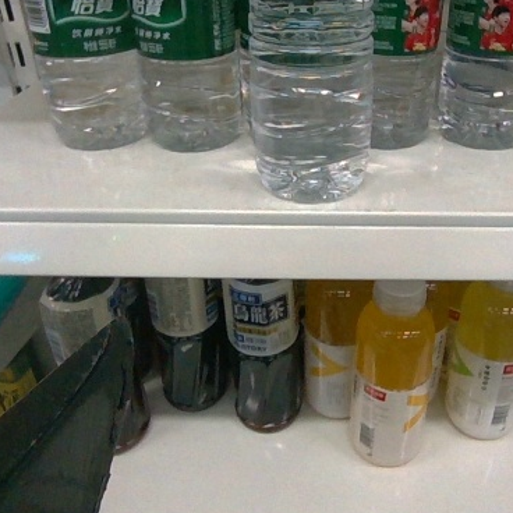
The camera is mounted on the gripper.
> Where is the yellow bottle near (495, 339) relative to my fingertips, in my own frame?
14.3 cm right, 26.0 cm down, 27.0 cm forward
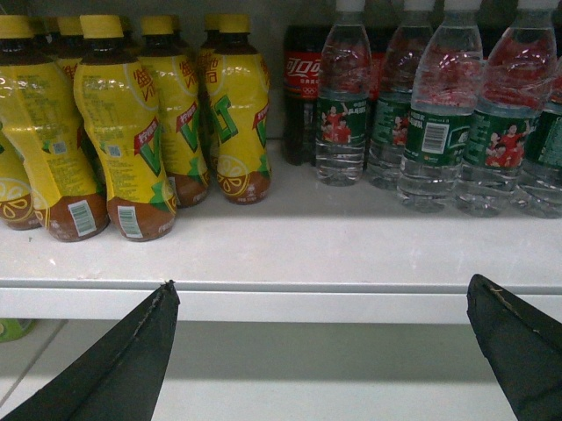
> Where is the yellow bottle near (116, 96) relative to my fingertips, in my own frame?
14.7 cm left, 1.1 cm up, 22.2 cm forward
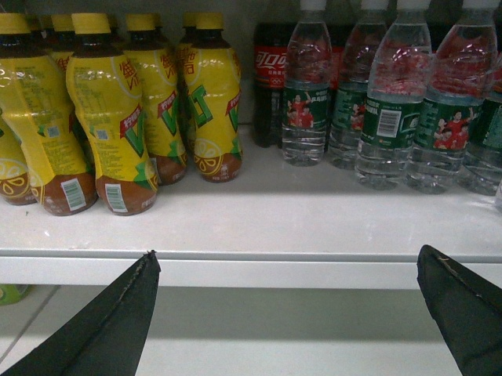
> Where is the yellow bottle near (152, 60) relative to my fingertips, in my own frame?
12.2 cm left, 2.2 cm up, 29.8 cm forward
